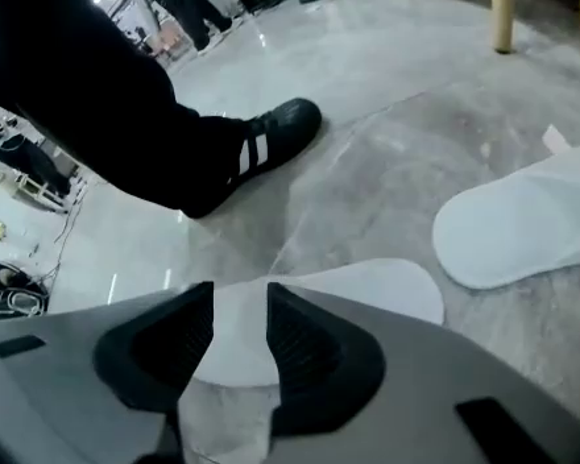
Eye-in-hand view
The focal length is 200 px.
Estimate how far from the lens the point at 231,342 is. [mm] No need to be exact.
204 millimeters
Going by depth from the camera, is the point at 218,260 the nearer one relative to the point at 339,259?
Nope
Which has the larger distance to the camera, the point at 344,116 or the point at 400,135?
The point at 344,116
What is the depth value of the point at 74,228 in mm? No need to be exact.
615 millimeters
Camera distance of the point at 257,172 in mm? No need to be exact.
274 millimeters
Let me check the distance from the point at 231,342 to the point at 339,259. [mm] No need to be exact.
142 millimeters
